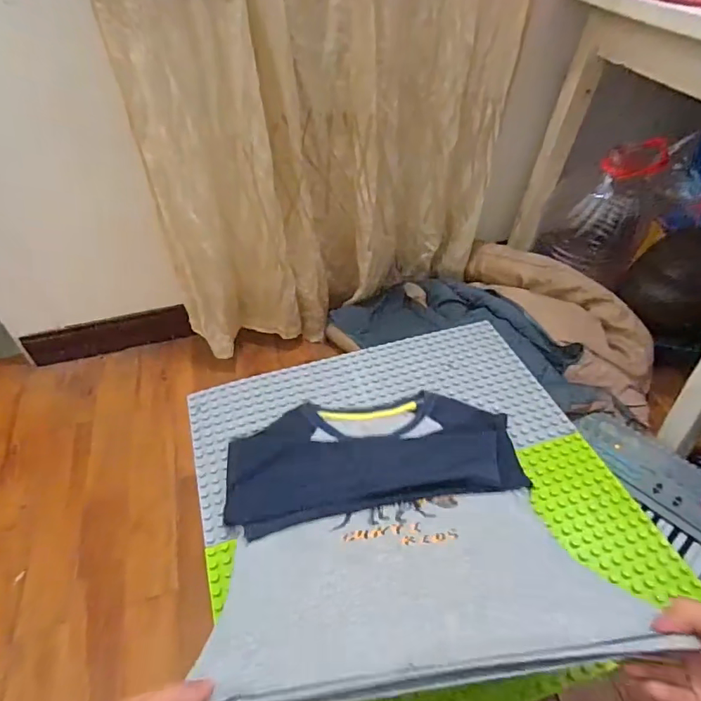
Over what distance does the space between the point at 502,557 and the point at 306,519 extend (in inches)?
8.85

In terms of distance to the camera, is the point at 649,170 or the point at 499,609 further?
the point at 649,170

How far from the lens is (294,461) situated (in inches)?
25.04

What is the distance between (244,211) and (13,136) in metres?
0.664

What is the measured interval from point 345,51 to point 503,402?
0.666 metres

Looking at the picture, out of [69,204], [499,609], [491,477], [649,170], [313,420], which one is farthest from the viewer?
[69,204]

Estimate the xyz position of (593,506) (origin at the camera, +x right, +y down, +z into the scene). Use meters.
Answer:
(0.292, 0.189, 0.584)

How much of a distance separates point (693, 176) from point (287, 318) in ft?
3.159

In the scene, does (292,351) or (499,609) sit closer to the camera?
(499,609)

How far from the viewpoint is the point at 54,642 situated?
29.58 inches

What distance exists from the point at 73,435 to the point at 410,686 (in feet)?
3.132

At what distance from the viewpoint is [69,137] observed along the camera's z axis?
1346 mm

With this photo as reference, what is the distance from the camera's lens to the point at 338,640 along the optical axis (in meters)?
0.379

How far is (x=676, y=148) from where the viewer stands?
113.5cm

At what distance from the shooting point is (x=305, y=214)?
102.2cm

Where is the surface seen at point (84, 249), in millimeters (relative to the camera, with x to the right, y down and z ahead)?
(-798, -299, 1495)

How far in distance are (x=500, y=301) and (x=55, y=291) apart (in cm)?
123.1

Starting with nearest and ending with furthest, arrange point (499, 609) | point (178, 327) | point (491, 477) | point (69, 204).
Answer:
point (499, 609), point (491, 477), point (178, 327), point (69, 204)

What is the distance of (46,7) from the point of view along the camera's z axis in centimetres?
116.0

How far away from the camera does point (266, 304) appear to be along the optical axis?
3.683 feet

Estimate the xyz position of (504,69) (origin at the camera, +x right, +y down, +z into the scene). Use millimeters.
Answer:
(294, -533, 971)

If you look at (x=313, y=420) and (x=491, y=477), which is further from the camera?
(x=313, y=420)

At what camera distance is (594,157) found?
1110 millimetres
